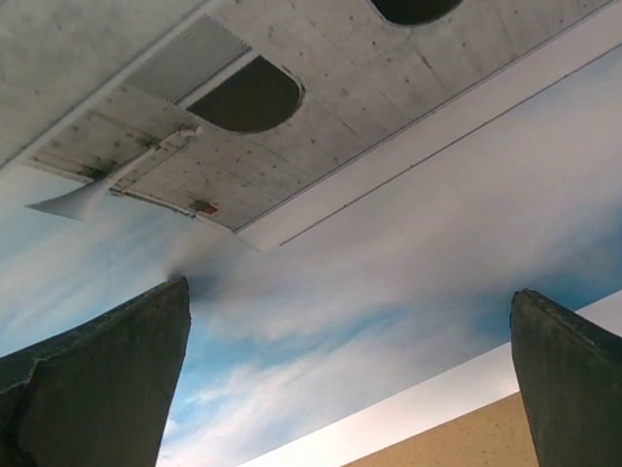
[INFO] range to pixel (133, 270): 0.159 meters
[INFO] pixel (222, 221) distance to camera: 0.150 meters
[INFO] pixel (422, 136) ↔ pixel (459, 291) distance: 0.043 meters
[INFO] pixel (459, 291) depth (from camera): 0.147 meters
